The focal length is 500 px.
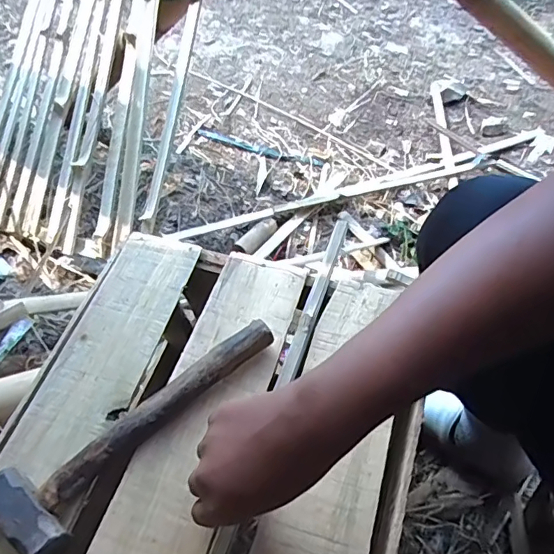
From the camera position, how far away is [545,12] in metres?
1.481

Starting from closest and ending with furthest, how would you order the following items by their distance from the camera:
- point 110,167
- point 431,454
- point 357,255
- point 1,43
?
point 431,454, point 110,167, point 357,255, point 1,43

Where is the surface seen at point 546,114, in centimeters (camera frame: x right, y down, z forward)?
(66.8, -40.4, 124.9)

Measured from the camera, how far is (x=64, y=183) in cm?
93.0

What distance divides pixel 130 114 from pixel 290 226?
0.364 meters

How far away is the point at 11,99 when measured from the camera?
1.009 m

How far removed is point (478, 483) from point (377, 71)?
1.032 m

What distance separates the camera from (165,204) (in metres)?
1.047

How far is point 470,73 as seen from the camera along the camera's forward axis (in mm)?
1319

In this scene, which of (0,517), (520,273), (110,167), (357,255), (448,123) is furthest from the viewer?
(448,123)

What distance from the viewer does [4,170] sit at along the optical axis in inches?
40.28

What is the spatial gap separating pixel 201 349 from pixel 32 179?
2.162 ft

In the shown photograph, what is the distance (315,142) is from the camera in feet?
3.889

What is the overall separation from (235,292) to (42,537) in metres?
0.275

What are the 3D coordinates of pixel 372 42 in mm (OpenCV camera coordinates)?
(270, -664, 1422)

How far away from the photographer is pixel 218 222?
101.1 cm

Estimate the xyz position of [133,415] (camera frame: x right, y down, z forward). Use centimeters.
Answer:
(-12.6, 12.1, 43.7)

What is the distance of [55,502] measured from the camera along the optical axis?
405mm

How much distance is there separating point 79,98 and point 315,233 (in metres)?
0.519

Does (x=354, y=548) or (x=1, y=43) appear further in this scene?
(x=1, y=43)

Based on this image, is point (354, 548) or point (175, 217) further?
point (175, 217)

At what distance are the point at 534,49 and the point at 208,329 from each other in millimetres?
637

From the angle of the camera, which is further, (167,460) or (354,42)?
(354,42)
